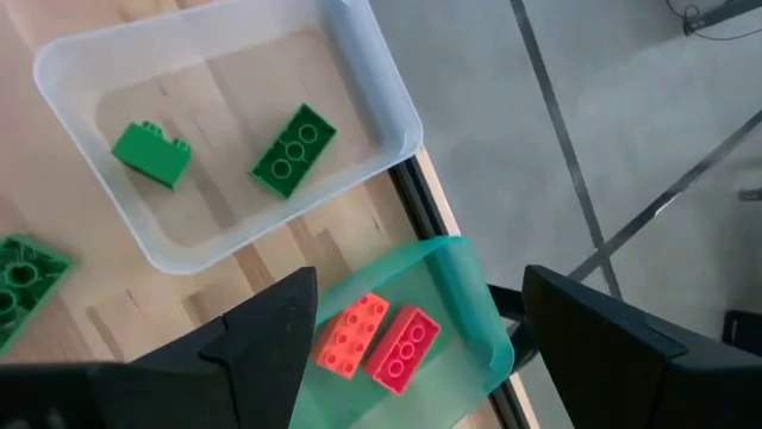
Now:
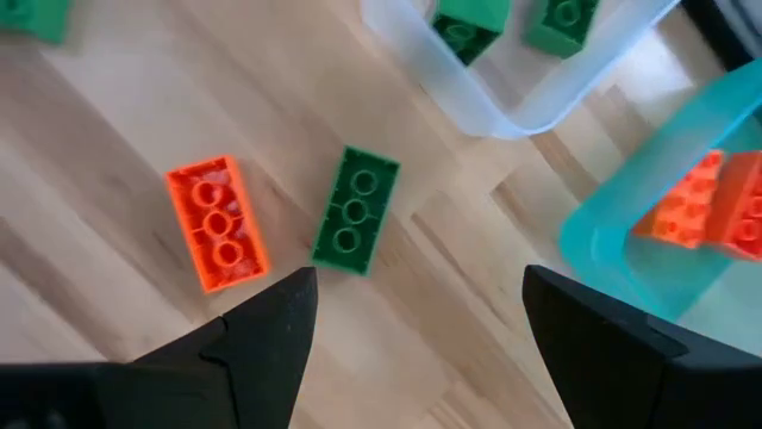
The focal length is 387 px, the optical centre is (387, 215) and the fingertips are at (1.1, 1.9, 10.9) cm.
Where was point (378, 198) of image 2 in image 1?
[33, 292]
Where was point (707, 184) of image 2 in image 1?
[370, 327]
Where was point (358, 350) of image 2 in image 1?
out of view
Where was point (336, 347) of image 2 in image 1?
out of view
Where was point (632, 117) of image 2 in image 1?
[336, 259]
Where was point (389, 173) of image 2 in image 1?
[55, 271]
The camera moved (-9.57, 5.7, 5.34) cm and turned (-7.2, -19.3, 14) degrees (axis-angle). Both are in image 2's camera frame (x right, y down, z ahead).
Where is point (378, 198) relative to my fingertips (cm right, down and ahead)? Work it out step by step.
Match in image 1: (33, 292)
Lens distortion: small
Without the rotation = (33, 292) rotated by (7.2, 19.3, -14) degrees = (242, 284)
Shift in x = 242 − 378 = -136 px
Pixels from centre = 242 − 387 = -145 px
Depth = (focal length × move right − pixels from centre × move ahead) / shift = (387 × (-9.57) − (-145) × 5.34) / (-136) = (-3703.59 − (-774.3)) / (-136) = -2929.29 / (-136) = 21.5 cm
Right of the camera = (x − centre x) × depth / focal length = (378 − 387) × 21.5 / 387 = -0.5 cm
Down from the camera = (y − centre y) × depth / focal length = (198 − 215) × 21.5 / 387 = -0.9 cm
From the fingertips = (right, down, depth) − fingertips = (-0.5, -0.9, 21.5) − (1.1, 1.9, 10.9) = (-1.6, -2.8, 10.6) cm
If I closed now, would that point be between the fingertips? no
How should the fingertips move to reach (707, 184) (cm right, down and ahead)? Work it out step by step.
Match in image 1: (370, 327)
Lens distortion: small
Without the rotation = (370, 327) rotated by (7.2, 19.3, -14) degrees = (524, 265)
Shift in x = 524 − 707 = -183 px
Pixels from centre = 524 − 387 = 137 px
Depth = (focal length × move right − pixels from centre × move ahead) / shift = (387 × (-9.57) − 137 × 5.34) / (-183) = (-3703.59 − 731.58) / (-183) = -4435.17 / (-183) = 24.2 cm
Right of the camera ≈ 20.3 cm
Down from the camera ≈ -2.0 cm
From the fingertips = (right, down, depth) − fingertips = (20.3, -2.0, 24.2) − (1.1, 1.9, 10.9) = (19.2, -3.9, 13.3) cm
If I closed now, would that point be between the fingertips? no
